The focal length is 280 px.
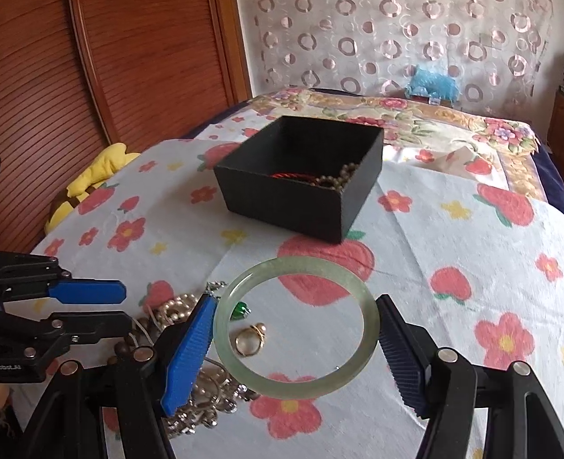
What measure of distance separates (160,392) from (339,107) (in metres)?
1.359

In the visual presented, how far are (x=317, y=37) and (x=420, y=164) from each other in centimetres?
155.3

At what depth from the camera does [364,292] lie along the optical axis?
0.375 ft

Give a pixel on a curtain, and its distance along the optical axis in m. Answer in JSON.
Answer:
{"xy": [386, 9], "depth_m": 1.328}

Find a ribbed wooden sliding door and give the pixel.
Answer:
(73, 76)

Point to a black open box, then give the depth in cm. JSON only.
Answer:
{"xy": [301, 184], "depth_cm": 20.4}

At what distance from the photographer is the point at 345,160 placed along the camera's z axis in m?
0.297

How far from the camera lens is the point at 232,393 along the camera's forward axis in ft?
0.458

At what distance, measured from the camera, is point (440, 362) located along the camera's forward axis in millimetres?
66

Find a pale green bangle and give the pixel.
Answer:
(295, 327)

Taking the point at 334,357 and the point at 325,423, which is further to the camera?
the point at 334,357

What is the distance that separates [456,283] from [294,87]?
2.252 m

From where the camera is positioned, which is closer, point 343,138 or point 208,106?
point 343,138

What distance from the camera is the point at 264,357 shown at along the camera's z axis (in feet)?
0.553

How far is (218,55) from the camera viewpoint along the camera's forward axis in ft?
3.767

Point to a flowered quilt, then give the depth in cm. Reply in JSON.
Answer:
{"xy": [409, 116], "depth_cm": 106.6}

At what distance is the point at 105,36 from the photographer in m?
0.624

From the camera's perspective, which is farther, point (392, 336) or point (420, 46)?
point (420, 46)

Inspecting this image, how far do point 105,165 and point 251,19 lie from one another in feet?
6.429

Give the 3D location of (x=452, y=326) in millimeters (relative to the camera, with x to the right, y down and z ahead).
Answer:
(118, 68, 157)

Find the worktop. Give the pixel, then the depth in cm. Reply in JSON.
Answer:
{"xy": [453, 331], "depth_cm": 15.4}

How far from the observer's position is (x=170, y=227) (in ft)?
0.937

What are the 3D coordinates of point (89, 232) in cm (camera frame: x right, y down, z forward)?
(-26.3, 0.4, 31.0)
